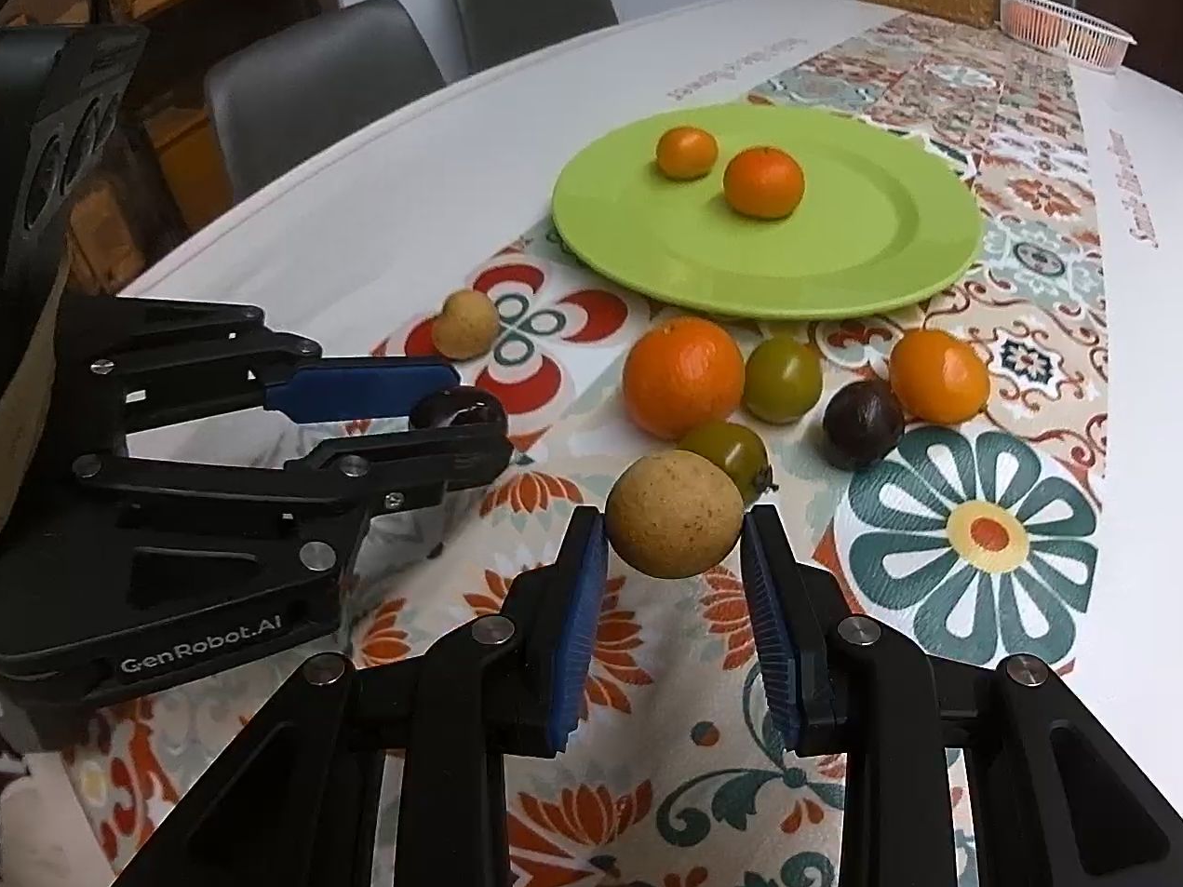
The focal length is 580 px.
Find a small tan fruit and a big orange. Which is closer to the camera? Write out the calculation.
Small tan fruit: pixel (673, 514), depth ~ 10.7 cm
Big orange: pixel (683, 370), depth ~ 16.9 cm
Depths: 10.7 < 16.9
Answer: small tan fruit
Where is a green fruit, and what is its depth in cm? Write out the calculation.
Position in the image: (782, 383)
Edges: (783, 336), (783, 423)
Size in the image = 423 - 336 = 87 px
Actual size ~ 2.8 cm
Depth = focal length * actual size / size in the image = 580 * 2.8 / 87 = 18.7 cm
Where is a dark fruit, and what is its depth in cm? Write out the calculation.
Position in the image: (864, 417)
Edges: (859, 381), (866, 465)
Size in the image = sqrt((866 - 859)**2 + (465 - 381)**2) = 84 px
Actual size ~ 2.6 cm
Depth = focal length * actual size / size in the image = 580 * 2.6 / 84 = 18.0 cm
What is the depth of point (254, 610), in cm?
6.7
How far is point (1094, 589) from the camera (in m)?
0.14
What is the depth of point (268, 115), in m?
0.63
